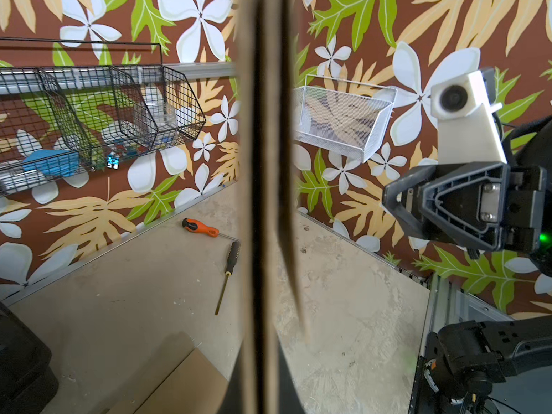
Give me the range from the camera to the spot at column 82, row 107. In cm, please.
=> 45.0 cm.
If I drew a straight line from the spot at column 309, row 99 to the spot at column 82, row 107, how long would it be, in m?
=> About 0.579 m, straight-line.
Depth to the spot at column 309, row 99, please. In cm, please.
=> Its depth is about 73.7 cm.
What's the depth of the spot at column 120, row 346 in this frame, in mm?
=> The camera is 443 mm from the spot at column 120, row 346.
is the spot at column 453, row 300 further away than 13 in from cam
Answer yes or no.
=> Yes
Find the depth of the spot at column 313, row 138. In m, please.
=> I'd say 0.652 m.
